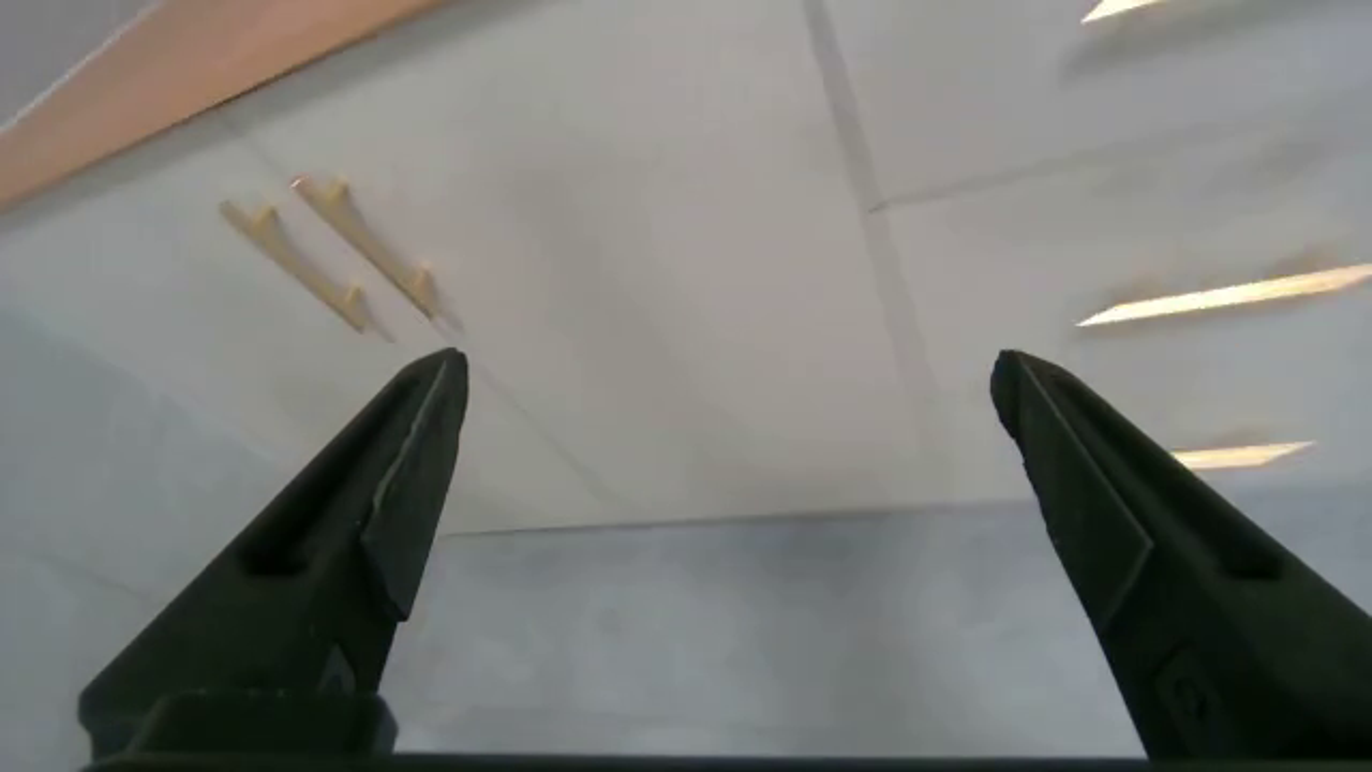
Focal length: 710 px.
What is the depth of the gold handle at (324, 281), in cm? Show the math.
Physical size ~ 12.1 cm
Endpoints: (252, 216), (365, 318)
Size in the image = sqrt((365 - 252)**2 + (318 - 216)**2) = 152 px
Distance from the camera = focal length * physical size / size in the image = 710 * 12.1 / 152 = 56.5 cm
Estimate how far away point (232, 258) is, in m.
0.617
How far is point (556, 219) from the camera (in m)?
0.512
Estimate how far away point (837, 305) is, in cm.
53.3
